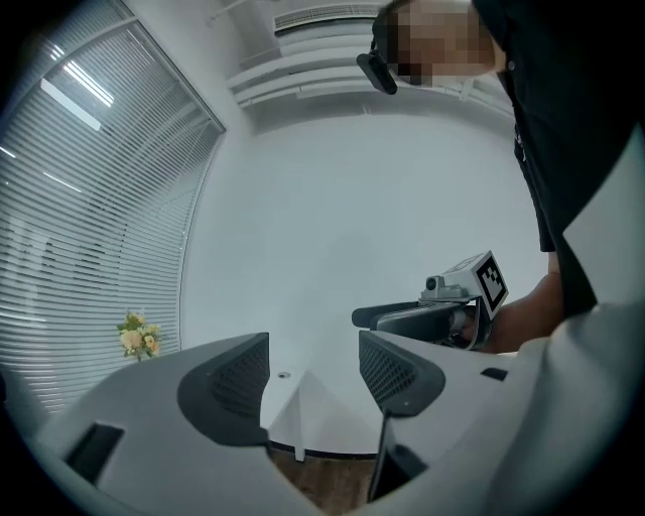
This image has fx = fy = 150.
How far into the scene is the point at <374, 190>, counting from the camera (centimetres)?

89.7 centimeters

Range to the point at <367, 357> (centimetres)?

8.3 centimeters

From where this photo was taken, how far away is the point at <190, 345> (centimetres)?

63.9 centimeters

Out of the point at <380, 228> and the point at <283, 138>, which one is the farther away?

the point at <283, 138>

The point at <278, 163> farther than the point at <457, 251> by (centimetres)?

33.4 centimeters

